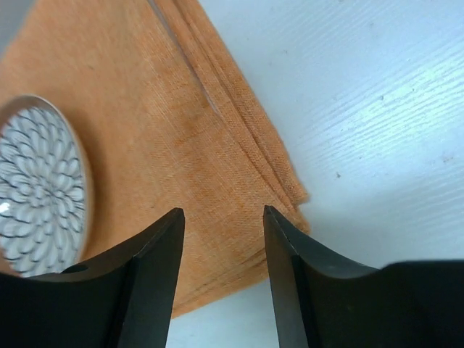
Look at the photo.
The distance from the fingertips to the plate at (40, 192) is 28 centimetres.
